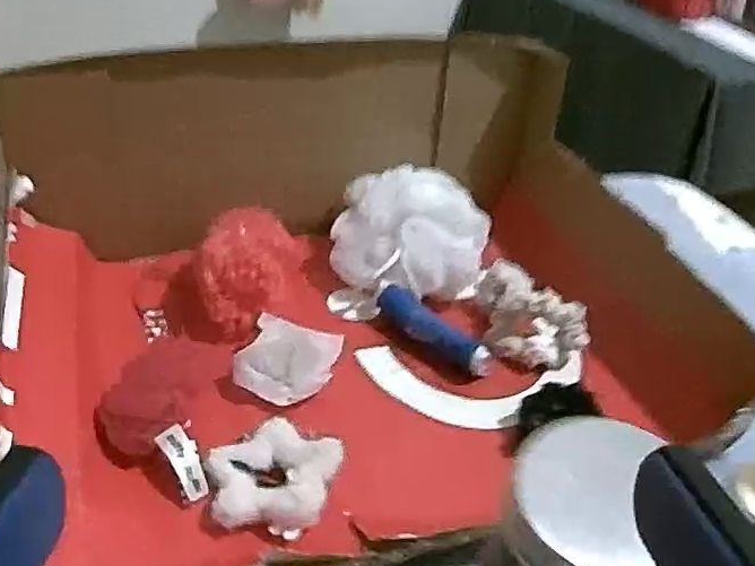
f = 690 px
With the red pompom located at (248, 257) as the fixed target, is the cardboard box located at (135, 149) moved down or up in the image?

down

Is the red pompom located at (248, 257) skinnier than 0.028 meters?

no

